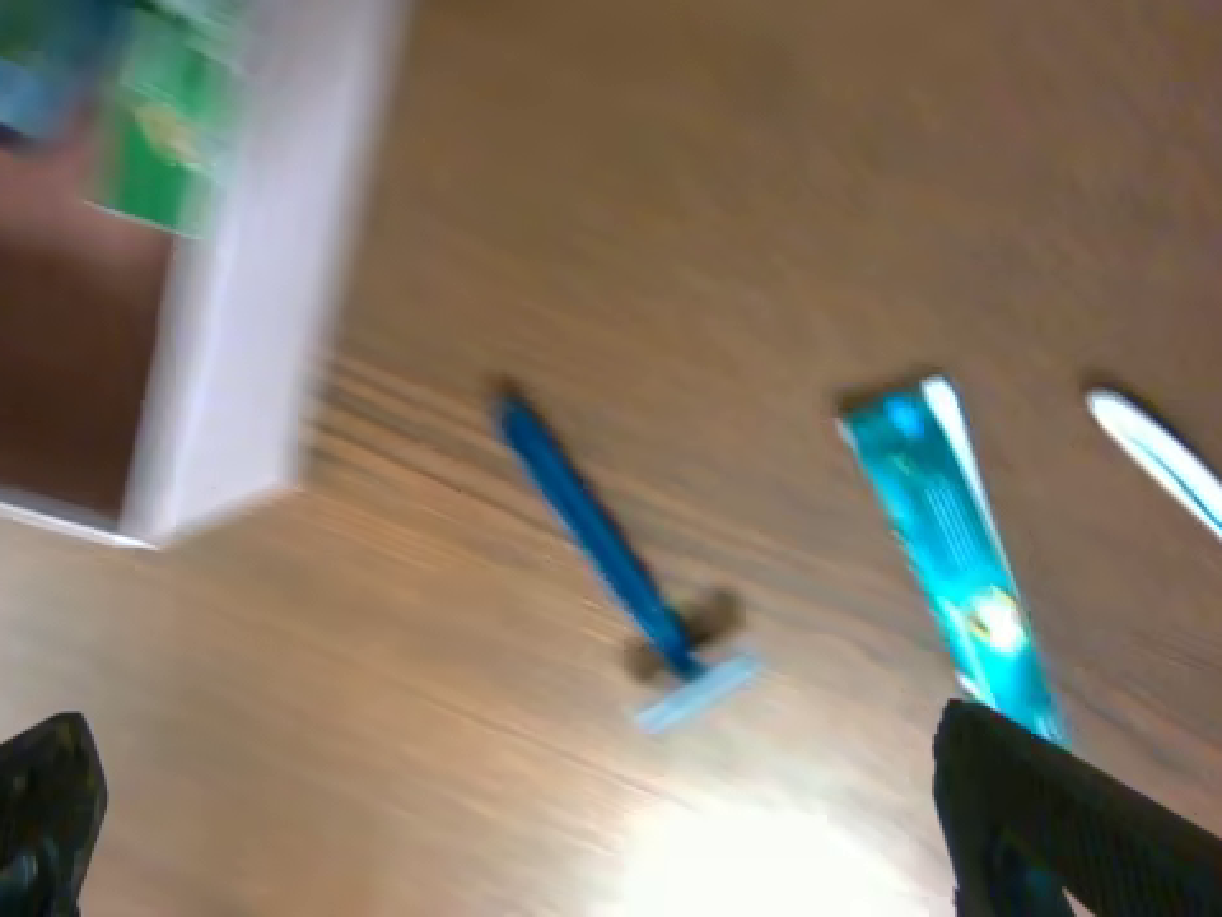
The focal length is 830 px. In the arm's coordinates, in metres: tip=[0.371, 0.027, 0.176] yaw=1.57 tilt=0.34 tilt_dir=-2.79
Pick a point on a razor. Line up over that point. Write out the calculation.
Razor: pixel (617, 574)
Spot straight below the gripper: (562, 504)
Offset right in the image ≈ 0.018 m
Offset up in the image ≈ -0.023 m
Image right, in the arm's axes = (cos(yaw), sin(yaw)) = (cos(1.57), sin(1.57)) = (0.001, 1.000)
Image up, in the arm's axes = (-sin(yaw), cos(yaw)) = (-1.000, 0.001)
Move = offset right × image right + offset up × image up = 0.018 × (0.001, 1.000) + (-0.023) × (-1.000, 0.001) = (0.023, 0.018) m
New position = tip + move = (0.371, 0.027) + (0.023, 0.018) = (0.394, 0.045) m
Distance to move = √(0.023² + 0.018²) = 0.029 m
Lined up before moving (within 0.02 m)? 0.029 ≥ 0.02, so no
